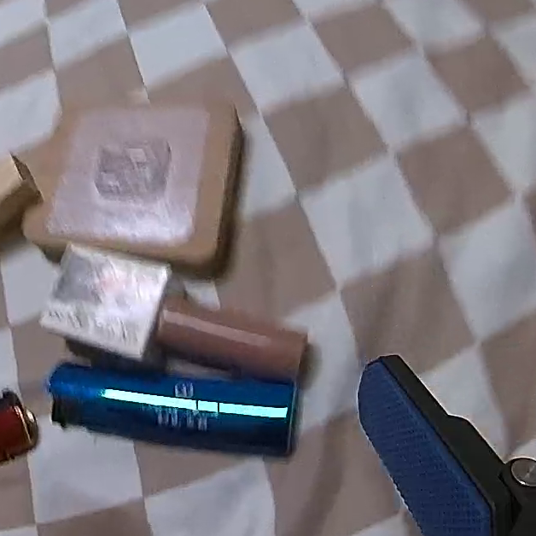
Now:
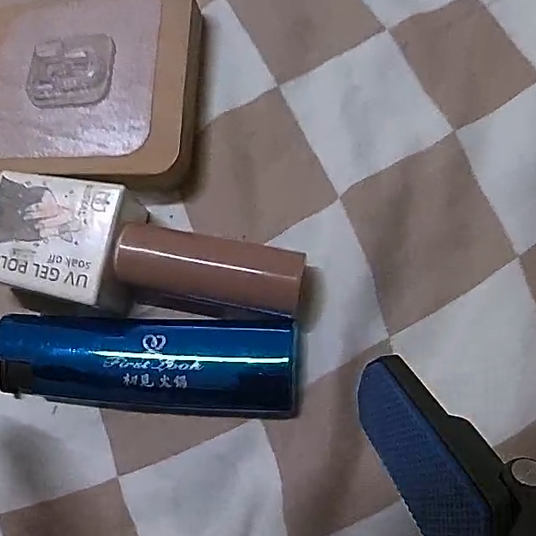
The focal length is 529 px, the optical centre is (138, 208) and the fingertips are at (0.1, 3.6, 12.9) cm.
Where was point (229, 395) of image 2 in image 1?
[239, 437]
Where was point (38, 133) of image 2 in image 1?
[101, 216]
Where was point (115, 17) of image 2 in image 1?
[171, 125]
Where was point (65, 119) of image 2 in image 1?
[125, 207]
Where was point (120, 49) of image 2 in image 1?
[174, 154]
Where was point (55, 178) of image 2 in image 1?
[114, 255]
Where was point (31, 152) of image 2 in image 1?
[95, 231]
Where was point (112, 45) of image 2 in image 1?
[167, 150]
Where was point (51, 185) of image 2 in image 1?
[111, 260]
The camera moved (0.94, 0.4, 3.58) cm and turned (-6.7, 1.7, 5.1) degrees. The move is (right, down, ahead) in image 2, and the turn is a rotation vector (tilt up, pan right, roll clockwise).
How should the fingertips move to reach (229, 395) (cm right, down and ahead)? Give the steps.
Same point in image 1: (239, 437)
Lens distortion: too large to triangulate
Estimated depth ≈ 11.5 cm
Right of the camera ≈ 2.1 cm
Down from the camera ≈ 4.3 cm
From the fingertips = (right, down, depth) - fingertips = (2.1, 4.3, 11.5) - (0.1, 3.6, 12.9) = (2.0, 0.7, -1.4) cm
Between the fingers? yes
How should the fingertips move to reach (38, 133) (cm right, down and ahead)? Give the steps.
Same point in image 1: (101, 216)
Lens distortion: small
With the camera's turn undone = (101, 216) rotated by (6.7, -1.7, -5.1) degrees = (83, 158)
Parallax in x = 83 - 38 = 45 px
Pixels from centre = 83 - 138 = -55 px
Depth = (focal length · move right - pixels from centre · move ahead) / parallax = (529 · 0.94 - (-55) · 3.58) / 45 = (497.26 - (-196.9)) / 45 = 694.16 / 45 = 15.4 cm
Right of the camera = (x - centre x) · depth / focal length = (38 - 138) · 15.4 / 529 = -2.9 cm
Down from the camera = (y - centre y) · depth / focal length = (133 - 208) · 15.4 / 529 = -2.2 cm
From the fingertips = (right, down, depth) - fingertips = (-2.9, -2.2, 15.4) - (0.1, 3.6, 12.9) = (-3.0, -5.8, 2.5) cm
Between the fingers? no
